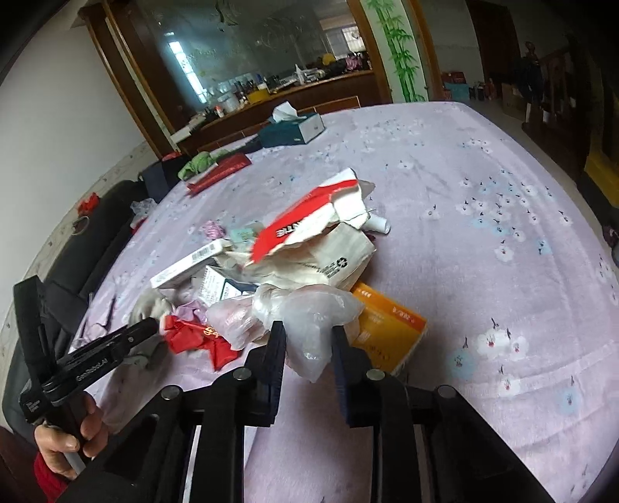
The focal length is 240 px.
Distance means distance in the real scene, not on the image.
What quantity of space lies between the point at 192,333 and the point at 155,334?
0.056 metres

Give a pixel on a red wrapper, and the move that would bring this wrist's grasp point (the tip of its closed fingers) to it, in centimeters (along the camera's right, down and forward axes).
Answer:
[197,337], offset (-9.6, 2.5, 6.0)

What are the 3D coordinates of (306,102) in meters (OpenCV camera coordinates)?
(0.009, -0.743, 0.890)

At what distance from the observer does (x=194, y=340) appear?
0.624ft

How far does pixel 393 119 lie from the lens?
44.8 centimetres

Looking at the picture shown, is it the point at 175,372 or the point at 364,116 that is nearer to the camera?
the point at 175,372

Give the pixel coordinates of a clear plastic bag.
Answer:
(310, 313)

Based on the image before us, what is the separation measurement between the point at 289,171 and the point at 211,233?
180 millimetres

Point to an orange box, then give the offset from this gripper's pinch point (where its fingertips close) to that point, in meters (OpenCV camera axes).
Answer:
(391,329), offset (0.052, 0.002, 0.008)

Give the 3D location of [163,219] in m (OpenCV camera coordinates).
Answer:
(-0.346, -0.115, 0.498)

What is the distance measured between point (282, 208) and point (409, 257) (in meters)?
0.192

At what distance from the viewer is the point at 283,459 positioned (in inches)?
4.79

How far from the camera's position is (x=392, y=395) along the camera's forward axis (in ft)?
0.217

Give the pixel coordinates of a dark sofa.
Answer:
[97, 232]

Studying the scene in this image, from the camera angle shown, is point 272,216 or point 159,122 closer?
point 272,216

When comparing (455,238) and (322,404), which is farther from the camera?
(455,238)

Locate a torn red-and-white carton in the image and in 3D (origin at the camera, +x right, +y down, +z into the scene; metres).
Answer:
[306,224], at (0.001, -0.023, 0.129)

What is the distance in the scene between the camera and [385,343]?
0.433ft

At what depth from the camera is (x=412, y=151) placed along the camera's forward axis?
0.320 m

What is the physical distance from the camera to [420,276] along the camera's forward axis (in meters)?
0.182

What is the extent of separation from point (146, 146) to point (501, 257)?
2094mm

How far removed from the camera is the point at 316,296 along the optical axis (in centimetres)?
11.9
